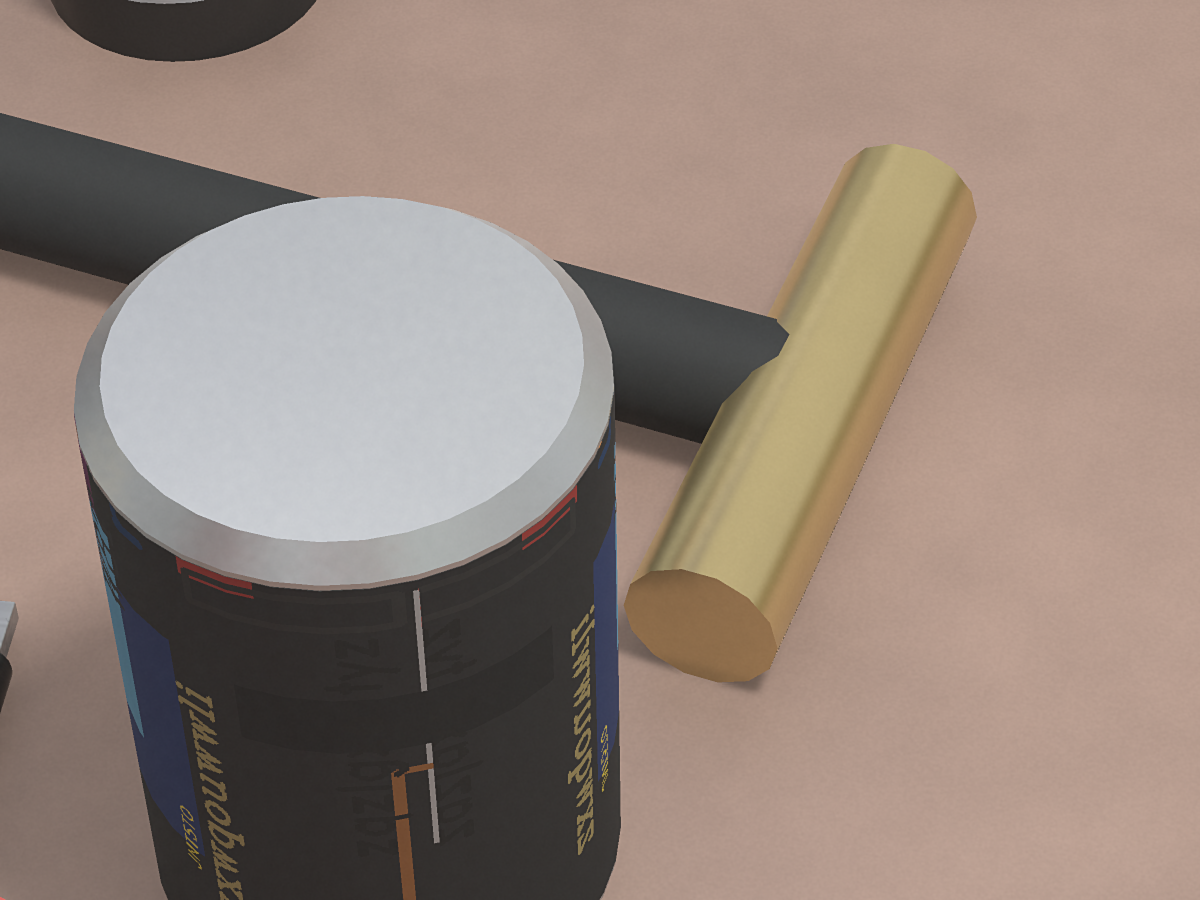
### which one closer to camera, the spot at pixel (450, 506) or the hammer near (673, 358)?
The spot at pixel (450, 506) is nearer.

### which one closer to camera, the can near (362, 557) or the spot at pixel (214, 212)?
The can near (362, 557) is nearer.

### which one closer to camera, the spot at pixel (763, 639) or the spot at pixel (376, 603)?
The spot at pixel (376, 603) is nearer.

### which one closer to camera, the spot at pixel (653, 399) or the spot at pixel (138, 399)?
The spot at pixel (138, 399) is nearer.

